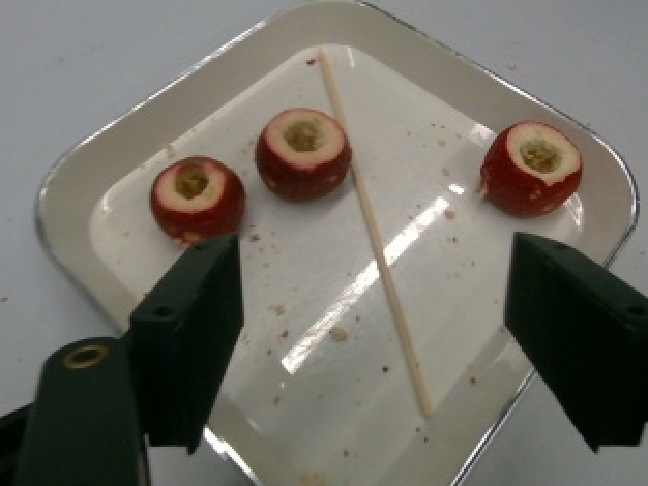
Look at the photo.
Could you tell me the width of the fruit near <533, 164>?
~3.1 centimeters
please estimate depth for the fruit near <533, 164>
~14.7 centimeters
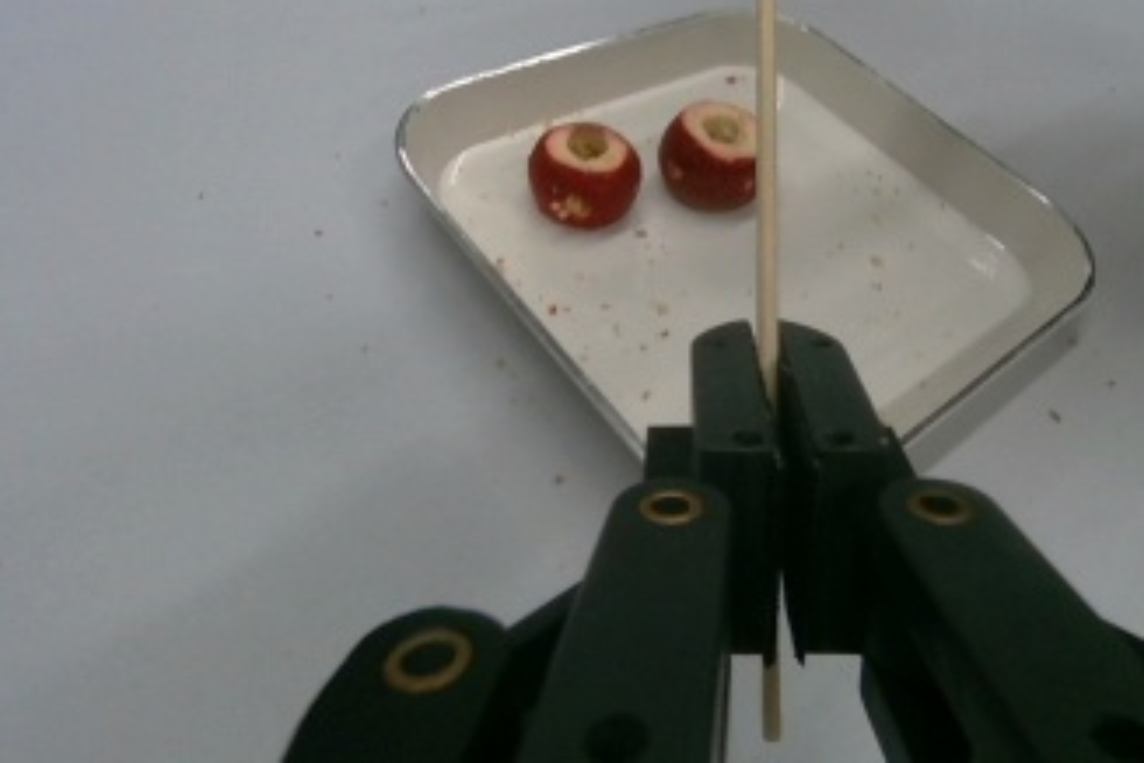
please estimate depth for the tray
~21.9 centimeters
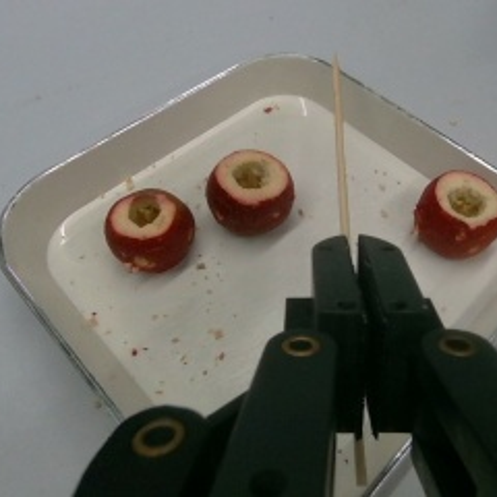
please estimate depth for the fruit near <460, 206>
~15.7 centimeters
